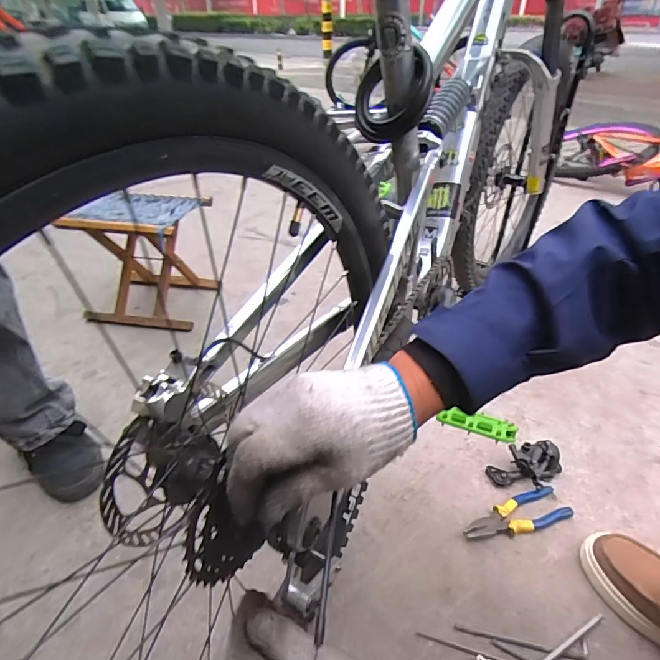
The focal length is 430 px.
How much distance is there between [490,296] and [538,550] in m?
0.56

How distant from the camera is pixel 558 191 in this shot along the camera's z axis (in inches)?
84.06

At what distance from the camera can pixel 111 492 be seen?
35.1 centimetres

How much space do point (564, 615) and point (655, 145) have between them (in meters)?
2.29

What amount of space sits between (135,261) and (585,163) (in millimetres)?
2267

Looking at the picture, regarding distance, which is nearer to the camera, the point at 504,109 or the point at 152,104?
the point at 152,104

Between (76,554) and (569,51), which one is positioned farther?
(569,51)

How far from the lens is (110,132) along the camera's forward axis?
213mm

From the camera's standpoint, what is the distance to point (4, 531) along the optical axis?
69.2 centimetres

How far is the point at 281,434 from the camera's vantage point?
27.9cm

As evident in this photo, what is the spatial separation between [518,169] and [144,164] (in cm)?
116.6

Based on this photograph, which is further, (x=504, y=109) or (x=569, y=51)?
(x=569, y=51)

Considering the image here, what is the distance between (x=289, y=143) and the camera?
32.8 cm

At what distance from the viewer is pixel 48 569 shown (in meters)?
0.64

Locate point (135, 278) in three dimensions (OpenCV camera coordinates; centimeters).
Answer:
(-59.1, -15.8, 131.3)

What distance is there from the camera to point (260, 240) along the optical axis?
160.1 centimetres

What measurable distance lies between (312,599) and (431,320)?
25.1cm

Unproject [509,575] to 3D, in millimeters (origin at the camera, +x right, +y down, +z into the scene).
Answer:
(274, 373, 659)

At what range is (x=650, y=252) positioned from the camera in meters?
0.29

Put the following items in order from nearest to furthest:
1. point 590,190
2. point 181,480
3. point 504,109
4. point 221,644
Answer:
point 181,480
point 221,644
point 504,109
point 590,190

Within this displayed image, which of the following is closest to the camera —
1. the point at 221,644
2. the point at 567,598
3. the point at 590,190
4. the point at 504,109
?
the point at 221,644

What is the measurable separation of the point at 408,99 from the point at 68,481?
30.37 inches

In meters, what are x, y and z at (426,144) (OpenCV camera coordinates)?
(0.131, -0.252, 0.588)
